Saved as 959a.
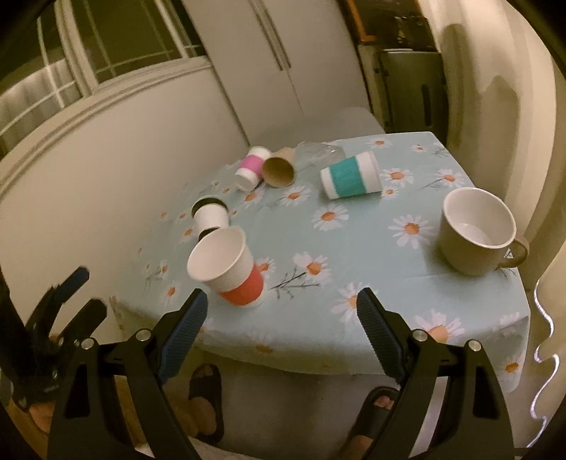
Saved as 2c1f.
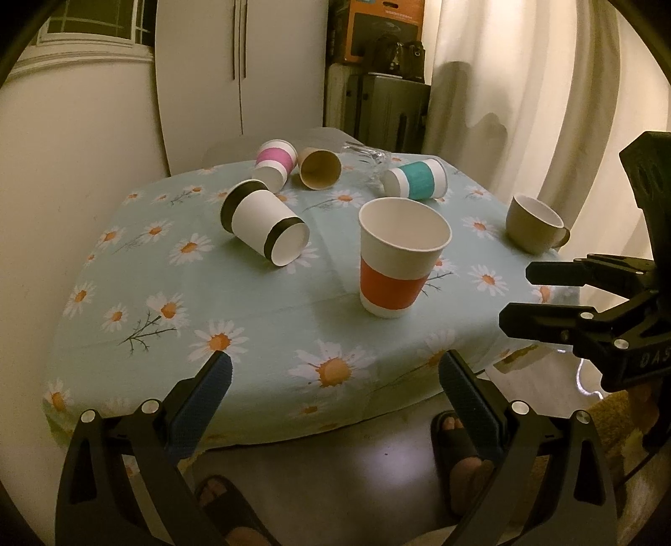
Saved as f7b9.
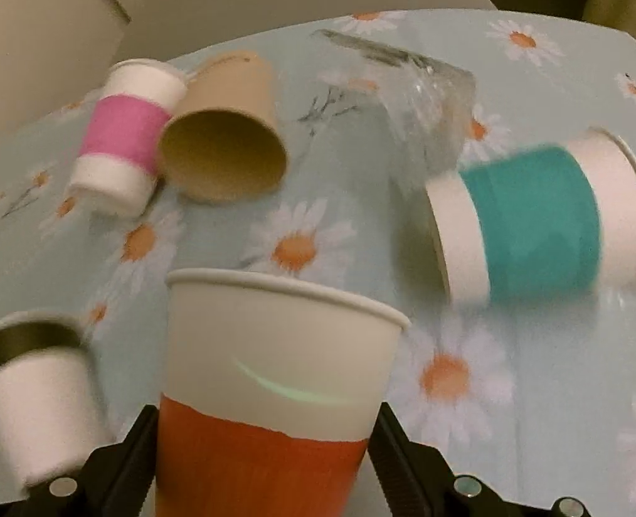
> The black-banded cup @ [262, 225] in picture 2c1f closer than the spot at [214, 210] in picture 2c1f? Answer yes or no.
Yes.
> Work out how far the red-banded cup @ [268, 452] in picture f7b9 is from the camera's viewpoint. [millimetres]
It's roughly 76 millimeters from the lens.
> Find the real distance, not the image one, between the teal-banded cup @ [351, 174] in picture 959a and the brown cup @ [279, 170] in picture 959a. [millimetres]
Roughly 181 millimeters in a straight line.
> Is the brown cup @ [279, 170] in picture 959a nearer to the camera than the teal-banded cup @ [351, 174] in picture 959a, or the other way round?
The teal-banded cup is nearer the lens.
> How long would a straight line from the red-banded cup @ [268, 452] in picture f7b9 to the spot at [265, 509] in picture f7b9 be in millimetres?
Looks like 16 millimeters.
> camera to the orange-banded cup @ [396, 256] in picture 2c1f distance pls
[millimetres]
174 millimeters.
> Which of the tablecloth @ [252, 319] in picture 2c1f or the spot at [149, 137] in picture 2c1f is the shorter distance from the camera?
The tablecloth @ [252, 319] in picture 2c1f is closer.
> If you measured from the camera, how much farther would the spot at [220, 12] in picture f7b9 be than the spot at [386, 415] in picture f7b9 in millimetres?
About 328 millimeters.
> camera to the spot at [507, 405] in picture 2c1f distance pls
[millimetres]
Somewhere near 64 millimeters.
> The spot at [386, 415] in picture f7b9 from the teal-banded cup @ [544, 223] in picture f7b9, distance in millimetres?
About 87 millimeters apart.
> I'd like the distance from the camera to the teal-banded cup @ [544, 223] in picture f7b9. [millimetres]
Somewhere near 122 millimeters.
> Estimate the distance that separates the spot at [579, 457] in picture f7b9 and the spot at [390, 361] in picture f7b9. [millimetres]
About 124 millimeters apart.
